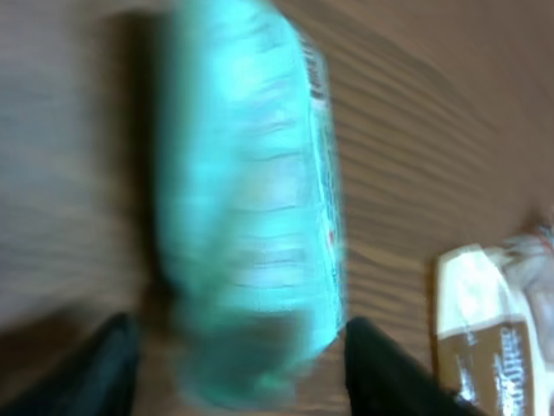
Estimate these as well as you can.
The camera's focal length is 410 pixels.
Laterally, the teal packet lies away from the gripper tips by 1 mm left.
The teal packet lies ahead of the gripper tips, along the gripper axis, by 27 mm.
